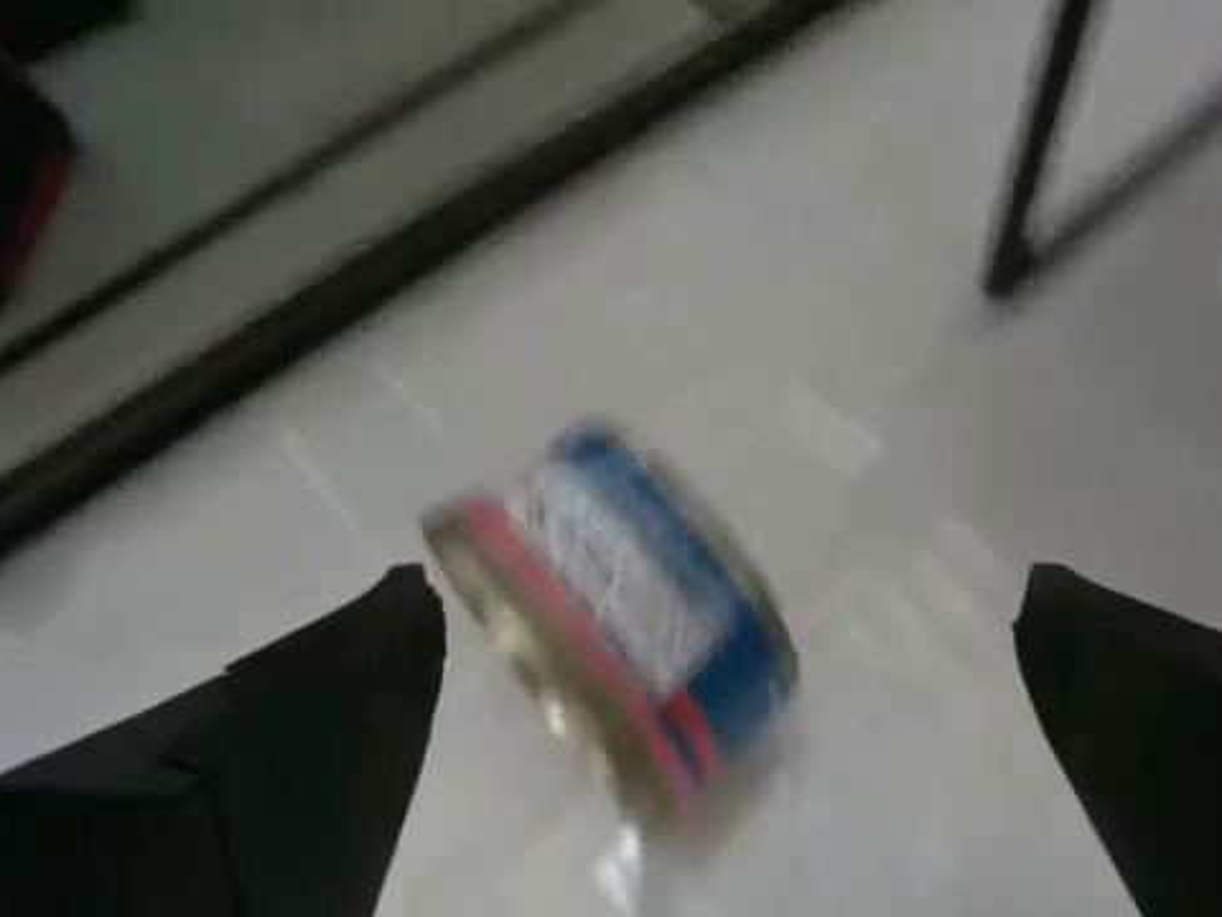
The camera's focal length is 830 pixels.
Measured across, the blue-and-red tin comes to forty-five millimetres.
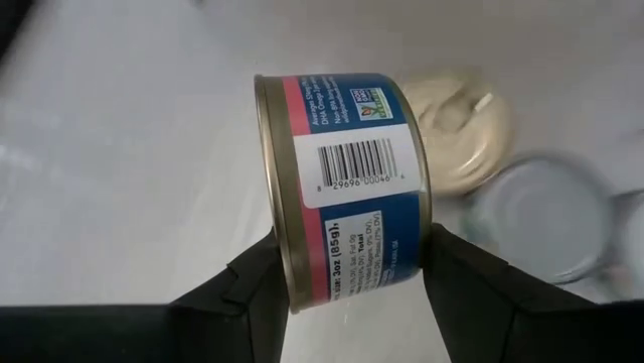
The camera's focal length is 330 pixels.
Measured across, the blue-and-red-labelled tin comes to forty millimetres.
